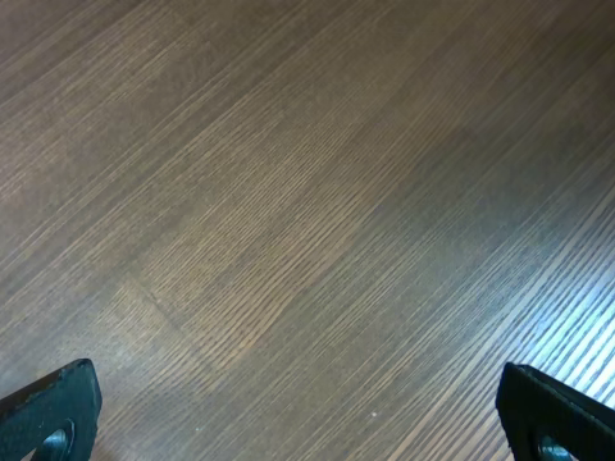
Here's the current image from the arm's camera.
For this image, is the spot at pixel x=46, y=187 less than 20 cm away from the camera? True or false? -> false
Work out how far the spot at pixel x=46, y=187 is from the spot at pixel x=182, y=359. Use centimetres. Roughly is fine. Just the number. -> 16
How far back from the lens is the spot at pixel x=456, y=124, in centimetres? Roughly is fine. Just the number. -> 33
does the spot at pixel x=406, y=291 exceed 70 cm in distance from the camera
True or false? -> false
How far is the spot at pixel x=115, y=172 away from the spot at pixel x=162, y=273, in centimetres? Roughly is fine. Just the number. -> 9
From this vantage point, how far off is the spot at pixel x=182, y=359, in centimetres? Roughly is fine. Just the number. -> 29
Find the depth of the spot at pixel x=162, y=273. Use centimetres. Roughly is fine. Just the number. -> 30
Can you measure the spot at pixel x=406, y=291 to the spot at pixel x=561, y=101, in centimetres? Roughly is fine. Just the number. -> 20
